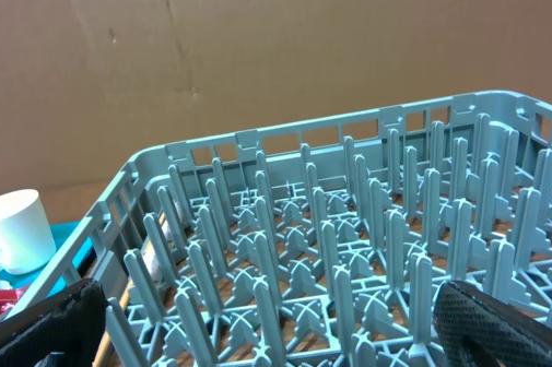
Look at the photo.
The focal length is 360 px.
hand lateral shift for the cup at (7, 221): Left by 28.9 cm.
end effector to the cup at (7, 221) axial: 25.2 cm.
